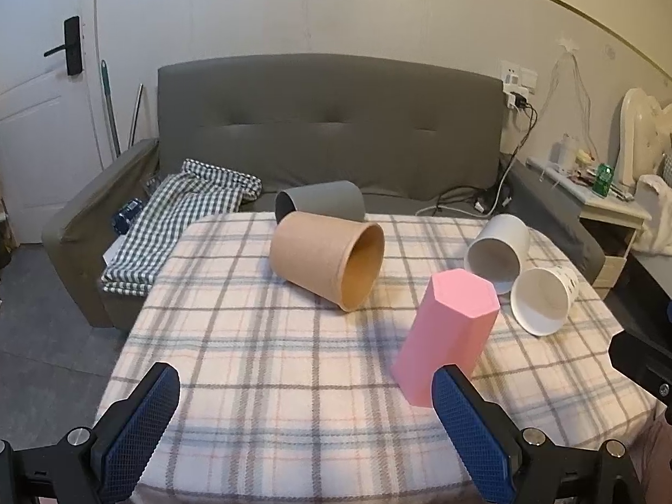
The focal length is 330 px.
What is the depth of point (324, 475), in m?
0.194
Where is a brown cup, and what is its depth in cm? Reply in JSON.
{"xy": [333, 257], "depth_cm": 28.3}
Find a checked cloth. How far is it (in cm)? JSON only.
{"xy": [294, 426], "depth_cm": 22.5}
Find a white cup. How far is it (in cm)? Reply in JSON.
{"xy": [544, 294], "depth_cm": 29.1}
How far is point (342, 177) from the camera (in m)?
1.016
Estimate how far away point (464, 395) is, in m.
0.087
